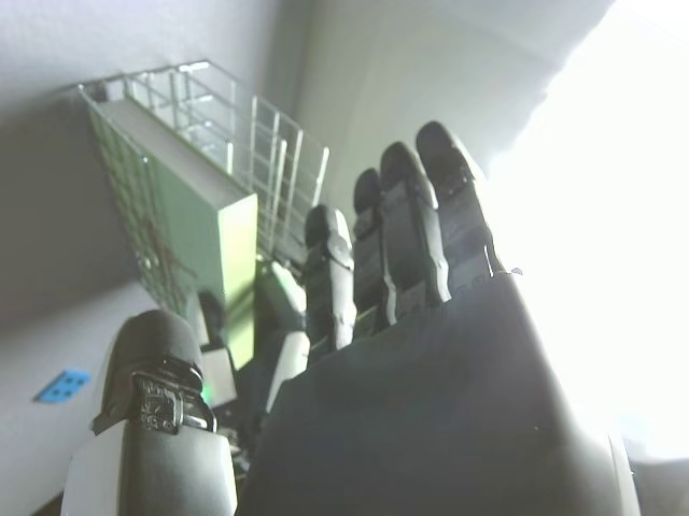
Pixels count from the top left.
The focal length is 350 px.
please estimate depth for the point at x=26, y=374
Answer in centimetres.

38.0 cm

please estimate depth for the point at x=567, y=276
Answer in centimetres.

43.2 cm

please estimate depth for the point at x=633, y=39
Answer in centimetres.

29.6 cm

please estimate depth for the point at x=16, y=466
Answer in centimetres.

46.7 cm

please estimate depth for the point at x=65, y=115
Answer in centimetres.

26.2 cm

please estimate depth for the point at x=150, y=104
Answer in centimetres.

31.2 cm

